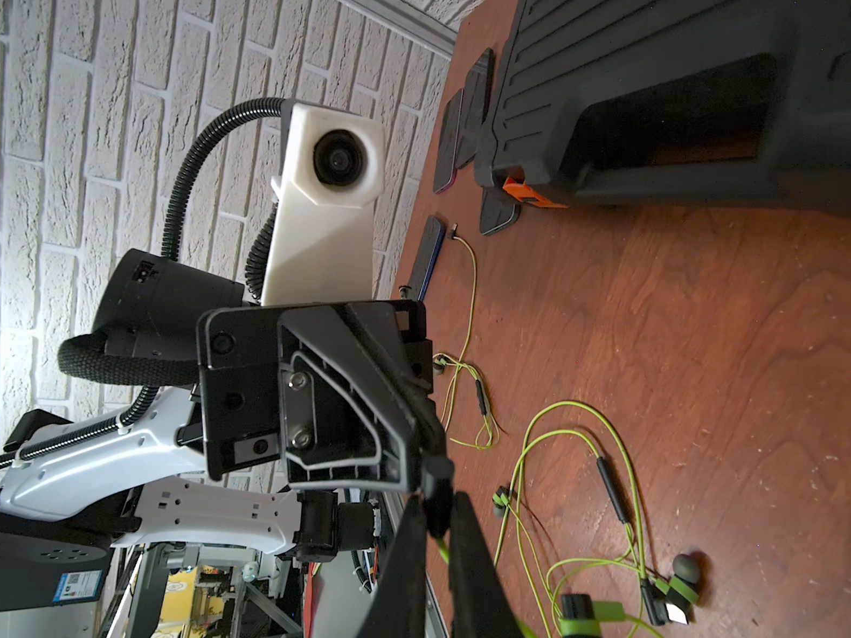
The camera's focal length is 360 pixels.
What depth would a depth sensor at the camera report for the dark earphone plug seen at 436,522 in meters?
0.088
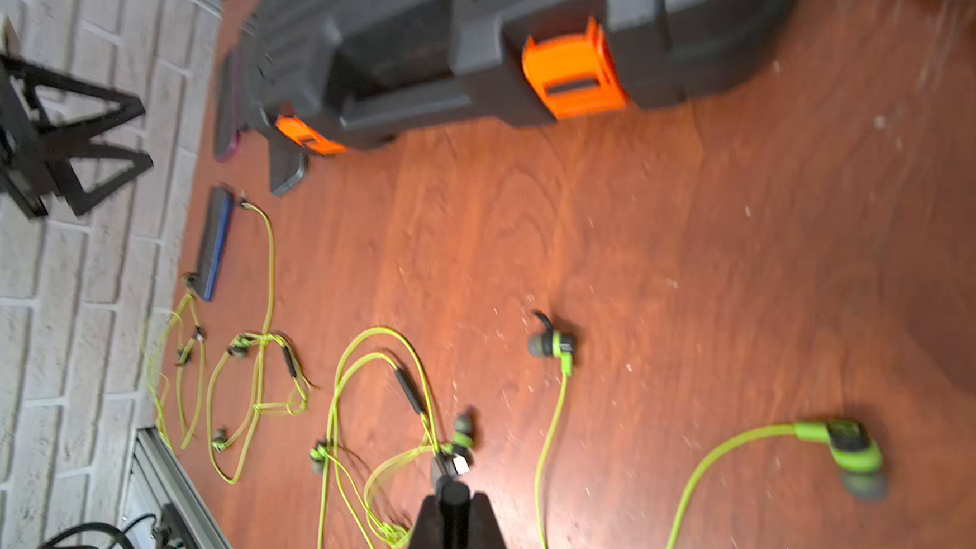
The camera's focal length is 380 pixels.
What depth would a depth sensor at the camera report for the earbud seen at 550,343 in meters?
0.198
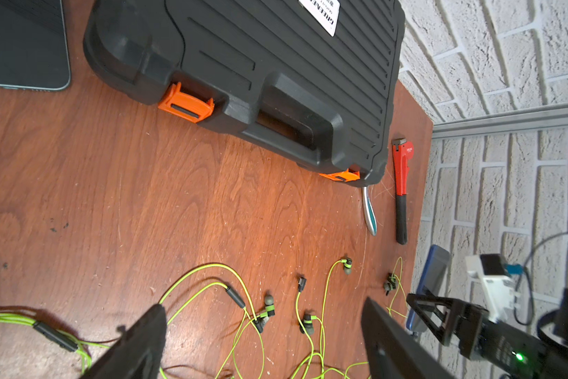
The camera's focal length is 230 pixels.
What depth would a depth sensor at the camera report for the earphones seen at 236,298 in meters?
0.280
